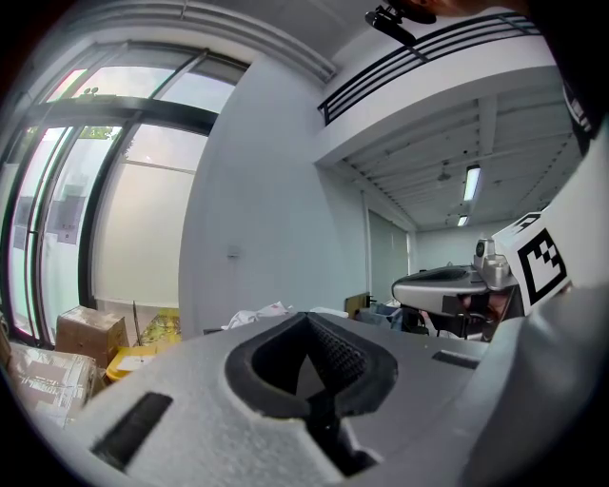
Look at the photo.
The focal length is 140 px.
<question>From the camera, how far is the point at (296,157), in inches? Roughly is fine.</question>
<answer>59 inches.</answer>
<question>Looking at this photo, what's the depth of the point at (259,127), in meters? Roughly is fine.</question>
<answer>1.22 meters.</answer>
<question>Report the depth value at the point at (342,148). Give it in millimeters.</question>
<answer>1386 millimeters.</answer>
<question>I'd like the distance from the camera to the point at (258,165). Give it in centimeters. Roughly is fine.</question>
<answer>119 centimeters.</answer>
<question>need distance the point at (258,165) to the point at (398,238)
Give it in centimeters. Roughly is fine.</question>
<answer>429 centimeters.</answer>
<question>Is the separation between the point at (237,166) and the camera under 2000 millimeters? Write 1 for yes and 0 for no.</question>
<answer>1</answer>
